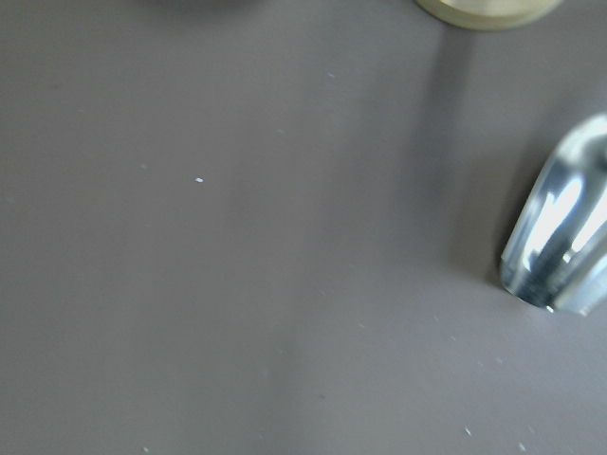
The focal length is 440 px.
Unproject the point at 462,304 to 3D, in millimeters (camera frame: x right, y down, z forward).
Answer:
(114, 57, 318)

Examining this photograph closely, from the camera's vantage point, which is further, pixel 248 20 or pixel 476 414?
pixel 248 20

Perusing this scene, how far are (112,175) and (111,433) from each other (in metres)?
0.188

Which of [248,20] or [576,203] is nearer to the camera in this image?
[576,203]

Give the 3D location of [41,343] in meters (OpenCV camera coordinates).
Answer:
(-0.193, 0.086, 0.321)

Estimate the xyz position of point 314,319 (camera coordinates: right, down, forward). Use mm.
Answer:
(7, 68, 319)

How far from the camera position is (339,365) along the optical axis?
31.6 cm

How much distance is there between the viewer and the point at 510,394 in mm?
313

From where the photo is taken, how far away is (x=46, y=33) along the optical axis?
34.1 cm

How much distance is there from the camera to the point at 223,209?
12.86 inches

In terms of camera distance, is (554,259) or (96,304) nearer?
(554,259)

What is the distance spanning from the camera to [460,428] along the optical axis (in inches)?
12.27

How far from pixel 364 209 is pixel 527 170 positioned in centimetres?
12.4

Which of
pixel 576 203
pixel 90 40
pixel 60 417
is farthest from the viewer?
pixel 90 40

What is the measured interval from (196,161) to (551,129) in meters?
0.266

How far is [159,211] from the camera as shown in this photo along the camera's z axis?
0.327 metres

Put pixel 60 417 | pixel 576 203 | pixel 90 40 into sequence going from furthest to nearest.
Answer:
pixel 90 40, pixel 60 417, pixel 576 203

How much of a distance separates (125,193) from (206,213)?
0.063 metres

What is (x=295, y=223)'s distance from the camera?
1.066 ft

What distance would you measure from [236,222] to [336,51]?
0.151 m

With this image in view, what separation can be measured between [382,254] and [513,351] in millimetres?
116

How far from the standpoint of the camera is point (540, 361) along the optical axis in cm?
31.4

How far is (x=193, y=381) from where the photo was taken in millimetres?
317
